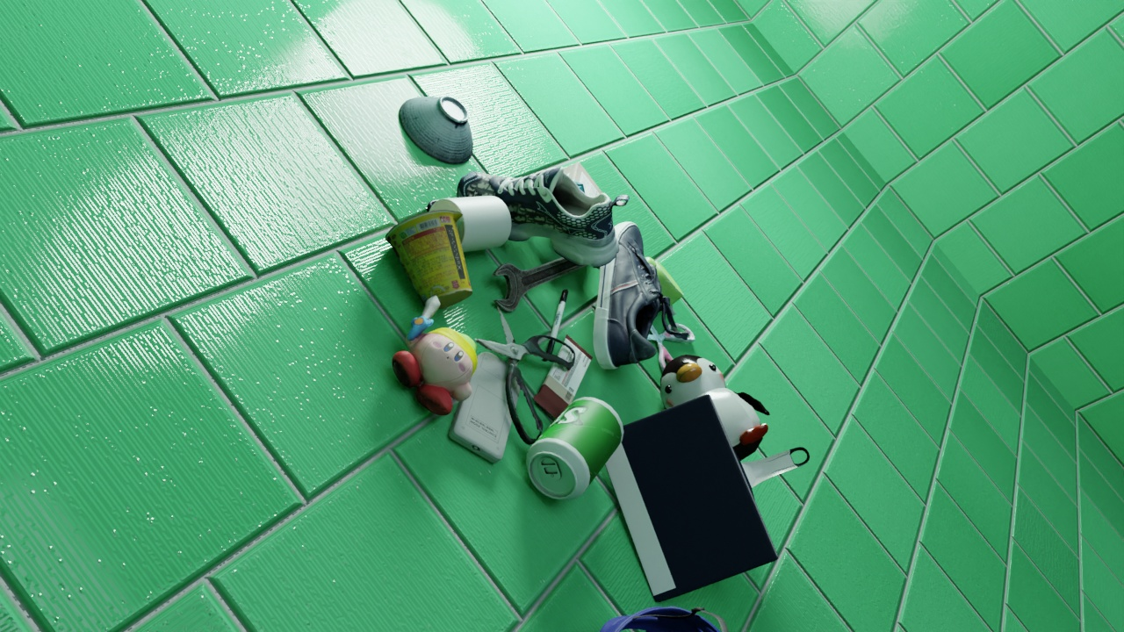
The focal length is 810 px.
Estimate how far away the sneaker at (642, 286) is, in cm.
130.0
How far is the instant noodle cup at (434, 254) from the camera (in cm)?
108.1
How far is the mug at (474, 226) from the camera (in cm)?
118.4
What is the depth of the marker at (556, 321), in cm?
123.9
